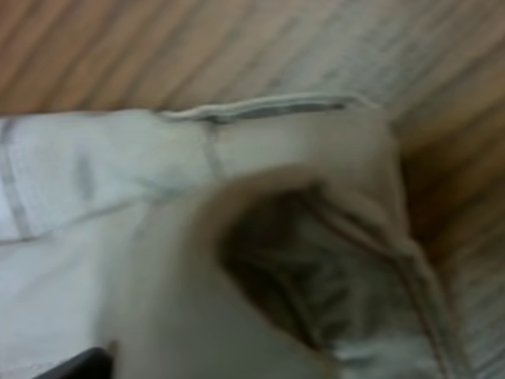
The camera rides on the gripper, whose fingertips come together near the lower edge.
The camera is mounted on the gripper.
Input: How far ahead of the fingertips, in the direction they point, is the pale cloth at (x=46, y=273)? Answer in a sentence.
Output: The approach depth from the fingertips to the pale cloth at (x=46, y=273) is about 0.046 meters.
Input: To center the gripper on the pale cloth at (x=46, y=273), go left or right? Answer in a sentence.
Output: Relative to my fingers, the pale cloth at (x=46, y=273) is on my left.
